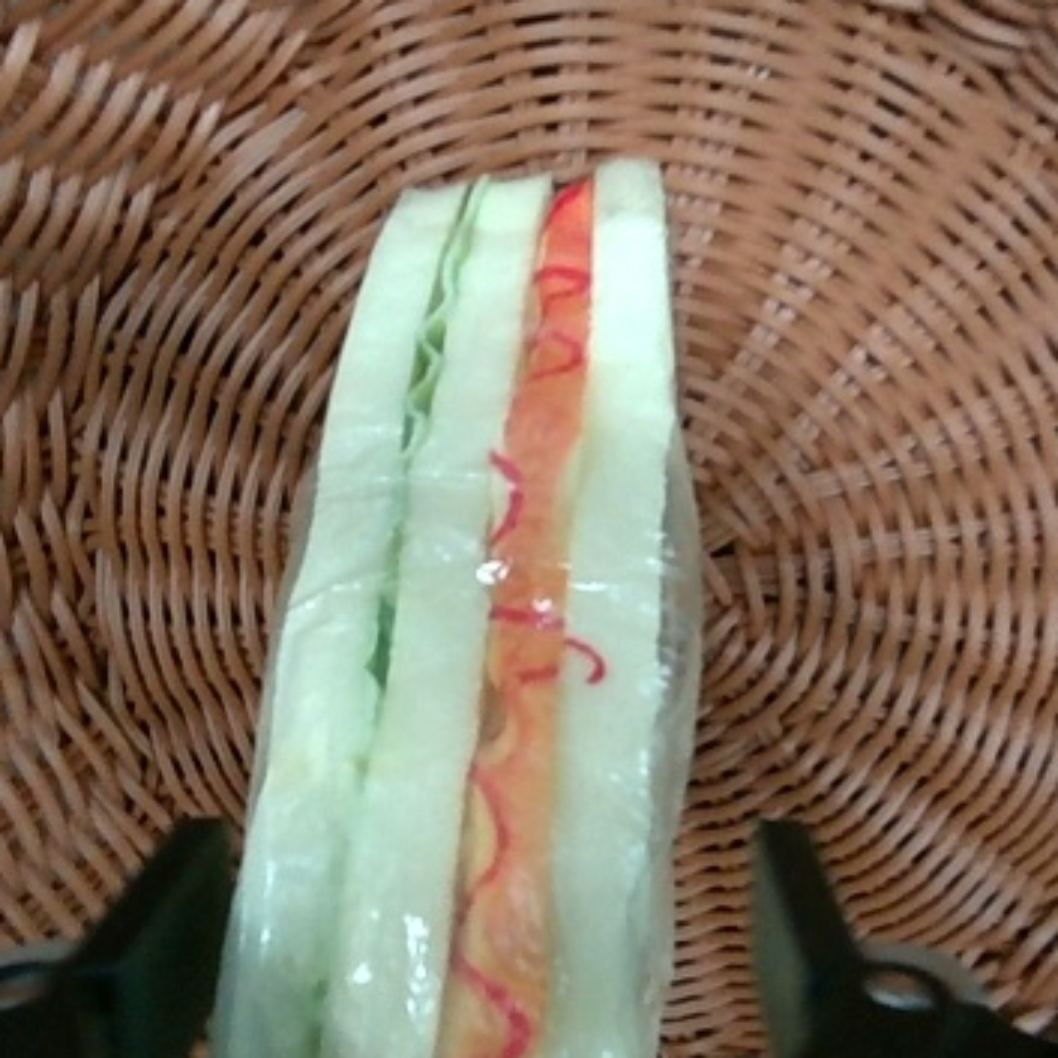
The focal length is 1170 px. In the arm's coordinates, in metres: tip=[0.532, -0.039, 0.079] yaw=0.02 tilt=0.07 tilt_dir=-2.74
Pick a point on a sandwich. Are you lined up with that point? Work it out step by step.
Sandwich: at (490, 747)
Going straight down, the gripper lands at: (500, 861)
Gap right in the picture ≈ 0.002 m
Gap up in the picture ≈ 0.027 m
Picture right, in the arm's axes = (cos(yaw), sin(yaw)) = (cos(0.02), sin(0.02)) = (1.000, 0.020)
Picture up, in the arm's axes = (-sin(yaw), cos(yaw)) = (-0.020, 1.000)
Move = gap right × picture right + gap up × picture up = 0.002 × (1.000, 0.020) + 0.027 × (-0.020, 1.000) = (0.001, 0.027) m
Goal = tip + move = (0.532, -0.039) + (0.001, 0.027) = (0.533, -0.012) m
Distance to move = √(0.001² + 0.027²) = 0.027 m
Lined up (within 0.02 m)? 0.027 ≥ 0.02, so no
